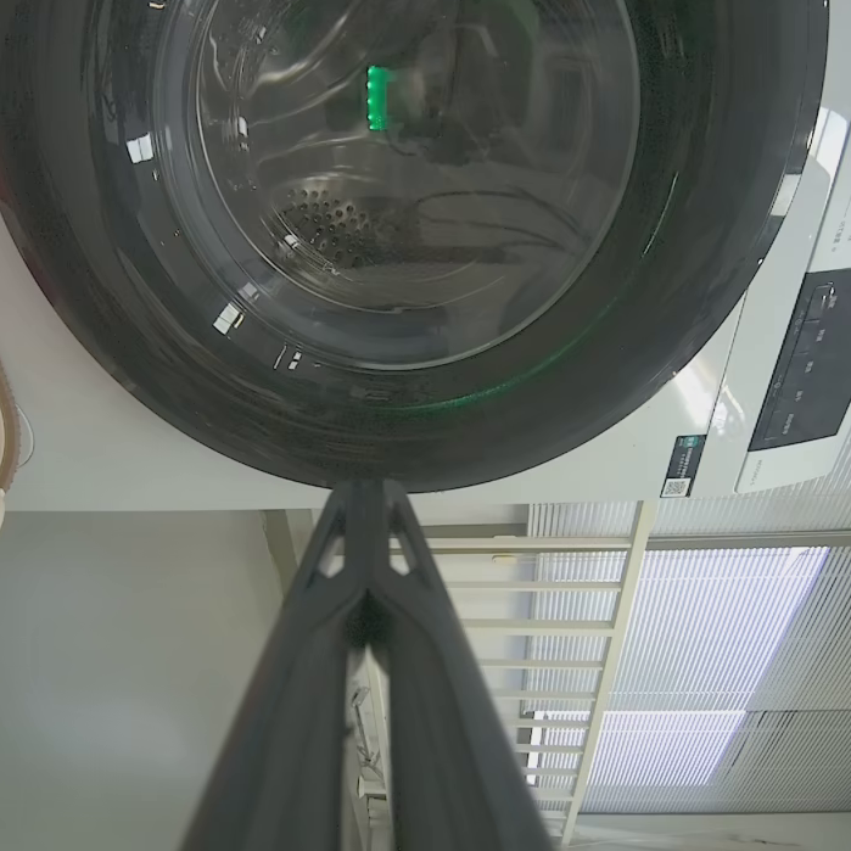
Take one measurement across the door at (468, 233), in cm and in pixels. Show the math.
Real span ≈ 47.5 cm
Endpoints: (22, 233), (773, 233)
Span in the image = 773 - 22 = 751 px
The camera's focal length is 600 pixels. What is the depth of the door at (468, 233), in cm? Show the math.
Distance from the camera = focal length * real span / span in the image = 600 * 47.5 / 751 = 37.9 cm
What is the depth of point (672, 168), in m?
0.358
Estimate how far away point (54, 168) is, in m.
0.366
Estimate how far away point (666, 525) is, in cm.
164.3
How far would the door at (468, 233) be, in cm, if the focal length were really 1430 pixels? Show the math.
Distance from the camera = focal length * real span / span in the image = 1430 * 47.5 / 751 = 90.4 cm
